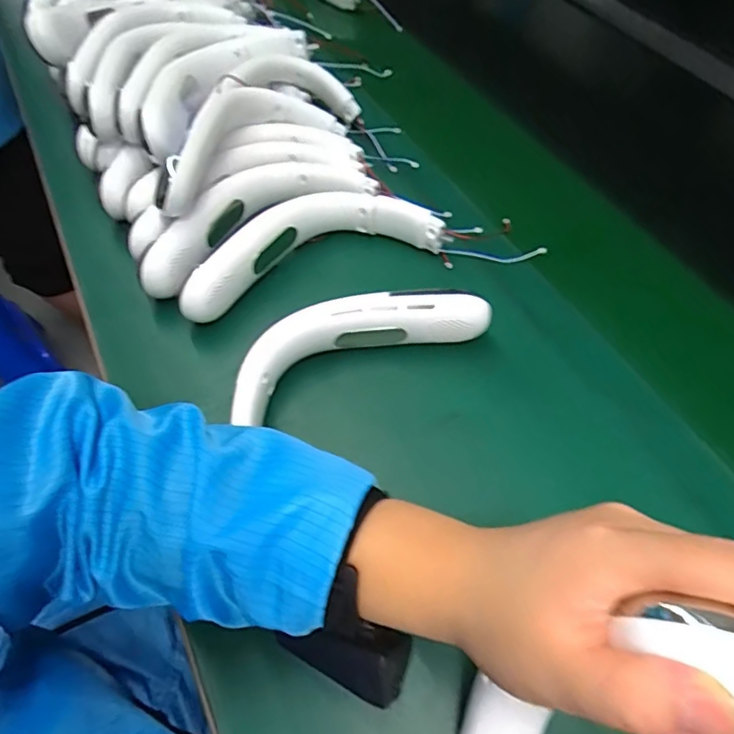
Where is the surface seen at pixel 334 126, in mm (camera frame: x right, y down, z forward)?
(-35, -260, 568)

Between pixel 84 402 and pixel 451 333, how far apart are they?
0.886ft

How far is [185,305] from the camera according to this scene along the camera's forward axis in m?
0.436

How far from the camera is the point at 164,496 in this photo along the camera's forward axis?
0.260m

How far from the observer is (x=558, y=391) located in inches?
18.04

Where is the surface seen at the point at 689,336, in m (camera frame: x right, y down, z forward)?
(1.109, -0.106, 1.804)

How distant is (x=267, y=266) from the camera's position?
484 mm

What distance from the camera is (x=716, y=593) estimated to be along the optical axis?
15.7cm

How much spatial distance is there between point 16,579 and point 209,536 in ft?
0.304

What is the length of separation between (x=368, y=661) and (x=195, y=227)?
378mm

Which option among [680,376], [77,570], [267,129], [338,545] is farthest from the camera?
[680,376]

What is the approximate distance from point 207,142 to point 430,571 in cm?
44.4

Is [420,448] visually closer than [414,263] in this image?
Yes

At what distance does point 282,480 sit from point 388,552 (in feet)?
0.205

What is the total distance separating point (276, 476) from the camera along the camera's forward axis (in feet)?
0.864

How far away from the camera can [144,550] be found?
0.864 feet

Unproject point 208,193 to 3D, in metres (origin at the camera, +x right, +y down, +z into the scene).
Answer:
(-0.146, -0.159, 0.481)

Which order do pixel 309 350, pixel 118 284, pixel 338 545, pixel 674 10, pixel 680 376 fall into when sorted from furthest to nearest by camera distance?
1. pixel 680 376
2. pixel 674 10
3. pixel 118 284
4. pixel 309 350
5. pixel 338 545

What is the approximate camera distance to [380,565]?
235 millimetres

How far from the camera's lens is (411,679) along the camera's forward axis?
314 mm

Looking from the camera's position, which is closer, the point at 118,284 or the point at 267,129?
the point at 118,284

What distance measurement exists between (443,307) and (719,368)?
1.732m

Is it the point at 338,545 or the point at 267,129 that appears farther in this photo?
the point at 267,129
